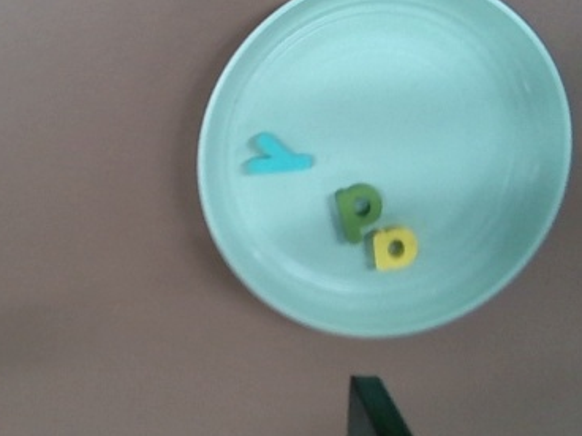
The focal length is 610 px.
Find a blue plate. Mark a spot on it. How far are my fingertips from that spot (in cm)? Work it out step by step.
Where the fingertips would meet: at (174, 389), depth ≈ 16.4 cm
Blue plate: at (388, 131), depth ≈ 34.2 cm
Forward = object depth − fingertip depth = 34.2 − 16.4 = 17.8 cm
Right of the fingertips ≈ 10.8 cm
Down from the fingertips ≈ -7.9 cm
Straight-line distance = √(forward² + right² + down²) = √(17.8² + 10.8² + (-7.9)²) = 22.3 cm
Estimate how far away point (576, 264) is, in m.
0.364
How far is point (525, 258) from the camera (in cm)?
33.5
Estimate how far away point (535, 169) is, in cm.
33.4
